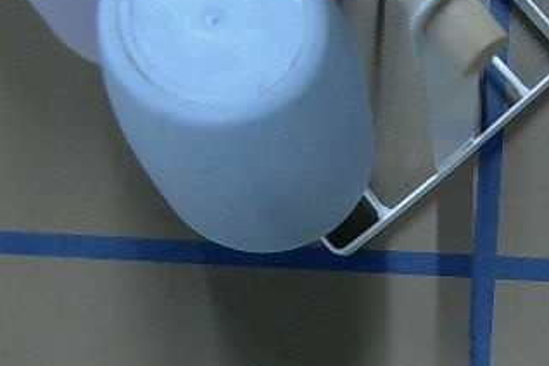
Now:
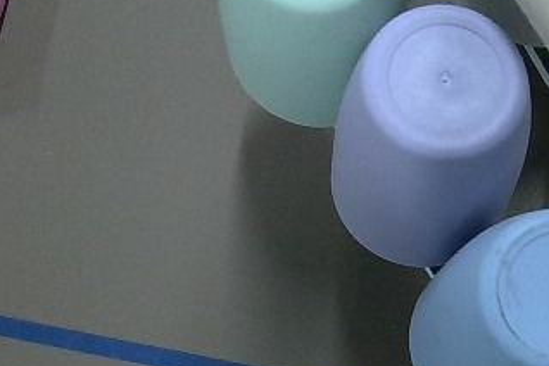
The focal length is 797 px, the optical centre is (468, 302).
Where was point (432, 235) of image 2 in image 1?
hidden
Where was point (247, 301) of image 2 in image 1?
[6, 159]
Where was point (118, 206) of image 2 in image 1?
out of view
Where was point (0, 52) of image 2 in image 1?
out of view
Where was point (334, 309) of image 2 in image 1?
[106, 155]
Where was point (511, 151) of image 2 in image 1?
out of view
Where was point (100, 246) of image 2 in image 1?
out of view
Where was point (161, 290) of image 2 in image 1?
out of view
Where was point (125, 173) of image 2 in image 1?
out of view
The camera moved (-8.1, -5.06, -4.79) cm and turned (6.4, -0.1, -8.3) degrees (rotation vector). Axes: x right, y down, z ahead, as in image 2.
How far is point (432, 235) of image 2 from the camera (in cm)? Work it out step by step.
Same point in image 1: hidden, so can't triangulate
Depth ≈ 29.8 cm
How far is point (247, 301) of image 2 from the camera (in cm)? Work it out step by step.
Same point in image 1: (6, 159)
Lens distortion: small
Corrected for the turn = (6, 159) rotated by (-6.4, 0.1, 8.3) degrees = (35, 186)
Disparity in x = 35 − 247 = -212 px
Pixels from centre = 35 − 468 = -433 px
Depth = (focal length × move right − pixels from centre × move ahead) ÷ disparity = (797 × (-8.1) − (-433) × (-4.79)) ÷ (-212) = (-6455.7 − 2074.07) ÷ (-212) = -8529.77 ÷ (-212) = 40.2 cm
